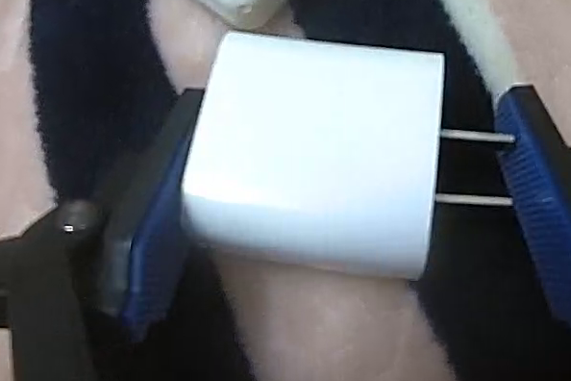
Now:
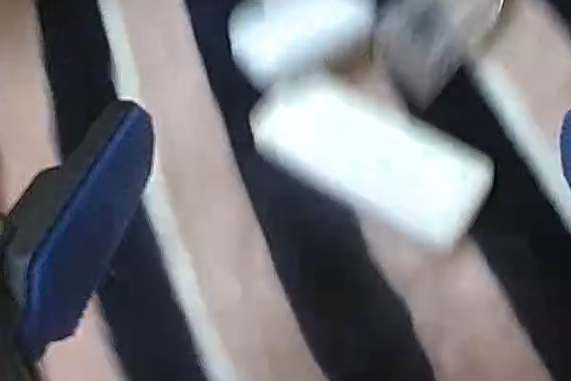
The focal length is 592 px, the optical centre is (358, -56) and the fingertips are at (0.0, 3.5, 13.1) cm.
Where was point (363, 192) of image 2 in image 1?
out of view
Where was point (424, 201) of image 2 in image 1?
out of view
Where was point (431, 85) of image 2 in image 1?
out of view
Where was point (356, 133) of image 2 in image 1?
out of view
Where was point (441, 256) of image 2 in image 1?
[238, 20]
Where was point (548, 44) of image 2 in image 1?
out of view
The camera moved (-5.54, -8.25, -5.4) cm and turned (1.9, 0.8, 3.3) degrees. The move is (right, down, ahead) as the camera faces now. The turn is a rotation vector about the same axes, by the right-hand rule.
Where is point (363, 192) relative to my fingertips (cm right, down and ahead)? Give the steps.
Match in image 1: out of view, so can't triangulate
Depth ~ 18.9 cm
Right of the camera ~ 0.2 cm
Down from the camera ~ 8.5 cm
From the fingertips = (right, down, depth) - fingertips = (0.2, 8.5, 18.9) - (0.0, 3.5, 13.1) = (0.2, 5.0, 5.8) cm
Between the fingers? no
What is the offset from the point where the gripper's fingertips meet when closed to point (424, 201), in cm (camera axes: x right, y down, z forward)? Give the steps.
Match in image 1: out of view, so can't triangulate
Depth ~ 18.6 cm
Right of the camera ~ 2.2 cm
Down from the camera ~ 8.7 cm
From the fingertips = (right, down, depth) - fingertips = (2.2, 8.7, 18.6) - (0.0, 3.5, 13.1) = (2.2, 5.2, 5.5) cm
Between the fingers? no
